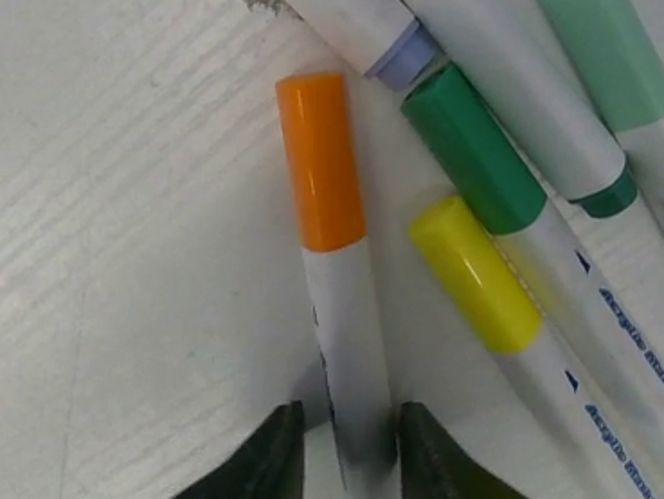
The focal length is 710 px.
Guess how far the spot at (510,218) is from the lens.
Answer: 12.6 centimetres
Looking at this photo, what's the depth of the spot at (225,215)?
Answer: 13.8 centimetres
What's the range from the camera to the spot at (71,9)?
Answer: 12.9 centimetres
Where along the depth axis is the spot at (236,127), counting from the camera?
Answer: 13.3 centimetres
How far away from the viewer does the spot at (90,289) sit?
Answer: 14.3 centimetres
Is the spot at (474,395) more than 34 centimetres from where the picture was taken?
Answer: no
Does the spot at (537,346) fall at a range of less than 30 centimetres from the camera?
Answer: yes
